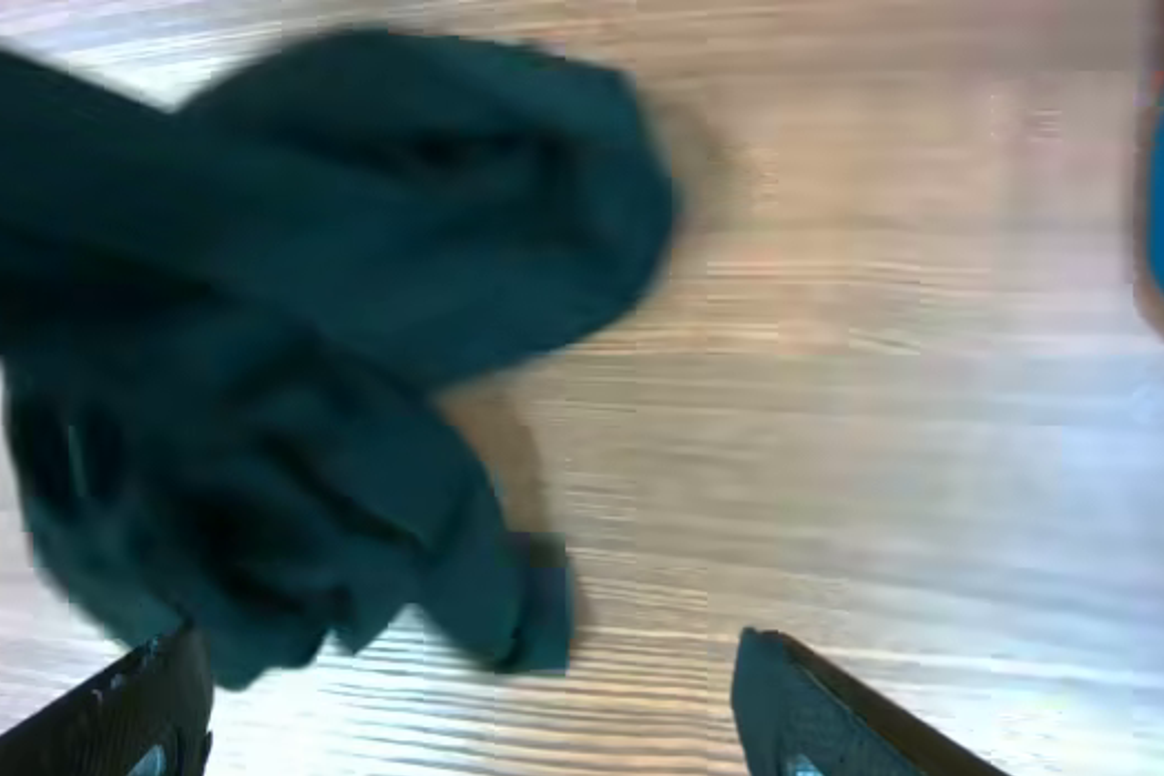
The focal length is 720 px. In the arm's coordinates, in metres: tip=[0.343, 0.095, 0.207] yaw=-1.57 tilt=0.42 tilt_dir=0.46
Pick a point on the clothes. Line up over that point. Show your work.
Clothes: pixel (276, 358)
Going straight down, the gripper lands at: (588, 452)
Gap right in the image ≈ -0.140 m
Gap up in the image ≈ 0.039 m
Image right, in the arm's axes = (cos(yaw), sin(yaw)) = (cos(-1.57), sin(-1.57)) = (0.001, -1.000)
Image up, in the arm's axes = (-sin(yaw), cos(yaw)) = (1.000, 0.001)
Move = gap right * image right + gap up * image up = -0.140 * (0.001, -1.000) + 0.039 * (1.000, 0.001) = (0.039, 0.140) m
Target = tip + move = (0.343, 0.095) + (0.039, 0.140) = (0.382, 0.235) m
Length of the move = sqrt(0.039^2 + 0.140^2) = 0.145 m
Lined up to begin with (within 0.02 m)? 0.145 >= 0.02, so no
